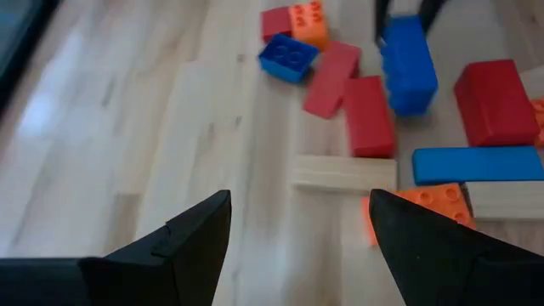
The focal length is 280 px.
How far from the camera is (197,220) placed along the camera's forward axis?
78 mm

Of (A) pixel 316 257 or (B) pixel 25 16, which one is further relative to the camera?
(B) pixel 25 16

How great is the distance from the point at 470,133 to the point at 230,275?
20.9cm

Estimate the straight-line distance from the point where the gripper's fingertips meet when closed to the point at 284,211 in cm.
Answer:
11.2

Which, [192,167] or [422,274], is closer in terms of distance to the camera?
[422,274]

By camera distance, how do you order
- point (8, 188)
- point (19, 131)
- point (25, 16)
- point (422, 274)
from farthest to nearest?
point (25, 16) → point (19, 131) → point (8, 188) → point (422, 274)

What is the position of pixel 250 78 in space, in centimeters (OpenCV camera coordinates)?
(-2.4, -7.7, 27.5)

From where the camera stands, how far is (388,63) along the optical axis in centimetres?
19.4

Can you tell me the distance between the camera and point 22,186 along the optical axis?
0.28 metres

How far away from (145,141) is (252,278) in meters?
0.17

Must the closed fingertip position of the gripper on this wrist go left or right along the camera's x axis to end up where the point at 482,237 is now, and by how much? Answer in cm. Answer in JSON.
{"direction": "right", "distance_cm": 4.0}

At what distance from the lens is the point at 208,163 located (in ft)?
0.81

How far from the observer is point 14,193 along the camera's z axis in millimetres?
283

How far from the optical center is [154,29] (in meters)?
0.34

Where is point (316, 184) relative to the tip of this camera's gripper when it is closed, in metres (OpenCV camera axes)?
(0.021, 0.003, 0.096)

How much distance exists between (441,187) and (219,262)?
15.8cm

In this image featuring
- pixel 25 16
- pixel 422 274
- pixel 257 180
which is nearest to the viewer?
pixel 422 274

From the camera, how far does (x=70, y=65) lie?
34.3cm

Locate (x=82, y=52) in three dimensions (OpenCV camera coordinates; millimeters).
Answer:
(-246, -132, 348)

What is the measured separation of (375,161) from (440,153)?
0.149 feet

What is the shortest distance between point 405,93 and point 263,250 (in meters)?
0.15

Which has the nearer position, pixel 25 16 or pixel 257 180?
pixel 257 180

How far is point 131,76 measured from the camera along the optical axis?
312 millimetres

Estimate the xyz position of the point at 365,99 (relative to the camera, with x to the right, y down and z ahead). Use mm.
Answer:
(70, -44, 213)

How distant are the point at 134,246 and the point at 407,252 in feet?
0.24

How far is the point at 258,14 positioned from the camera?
30.8cm

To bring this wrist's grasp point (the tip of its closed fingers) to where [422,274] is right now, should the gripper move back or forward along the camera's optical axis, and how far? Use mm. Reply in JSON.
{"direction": "back", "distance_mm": 35}
